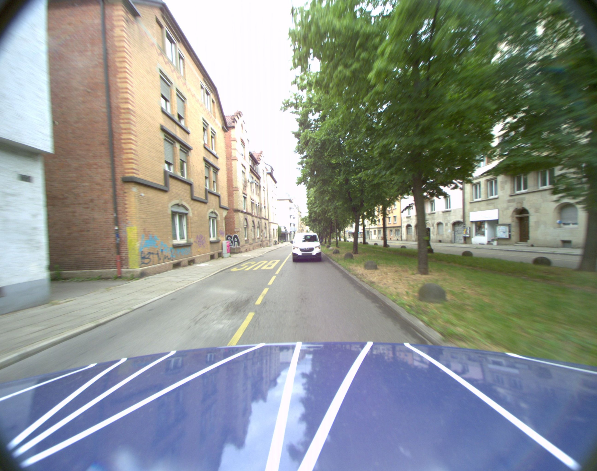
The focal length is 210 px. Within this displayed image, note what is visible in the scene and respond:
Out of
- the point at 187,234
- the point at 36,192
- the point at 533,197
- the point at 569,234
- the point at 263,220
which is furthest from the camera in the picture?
the point at 263,220

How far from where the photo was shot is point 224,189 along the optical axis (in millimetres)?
17938

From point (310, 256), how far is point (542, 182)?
771 inches

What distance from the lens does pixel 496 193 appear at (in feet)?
68.0

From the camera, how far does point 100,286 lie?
778 cm

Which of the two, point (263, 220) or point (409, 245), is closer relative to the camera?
point (409, 245)

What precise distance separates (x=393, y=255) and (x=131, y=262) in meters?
13.6

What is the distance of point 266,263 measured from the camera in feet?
45.6

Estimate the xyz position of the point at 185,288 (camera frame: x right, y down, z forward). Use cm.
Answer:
(-410, 183, 755)

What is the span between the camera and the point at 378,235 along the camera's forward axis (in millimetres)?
54334

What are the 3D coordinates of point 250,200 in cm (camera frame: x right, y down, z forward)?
(-615, -465, 2633)

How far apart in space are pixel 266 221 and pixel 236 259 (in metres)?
20.4

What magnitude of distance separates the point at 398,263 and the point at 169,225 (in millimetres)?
11315

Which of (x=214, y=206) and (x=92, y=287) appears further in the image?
(x=214, y=206)

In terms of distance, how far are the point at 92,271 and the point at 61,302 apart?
9.18 ft

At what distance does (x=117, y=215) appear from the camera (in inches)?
324

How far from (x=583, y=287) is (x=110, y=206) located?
1480cm

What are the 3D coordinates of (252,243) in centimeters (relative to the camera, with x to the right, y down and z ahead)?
(-592, 74, 2648)

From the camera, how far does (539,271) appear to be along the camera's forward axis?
690cm

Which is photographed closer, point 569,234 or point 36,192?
point 36,192

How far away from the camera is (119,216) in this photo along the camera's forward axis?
324 inches

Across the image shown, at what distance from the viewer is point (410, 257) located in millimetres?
13071

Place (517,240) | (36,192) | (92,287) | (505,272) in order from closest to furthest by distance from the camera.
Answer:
(36,192) → (505,272) → (92,287) → (517,240)
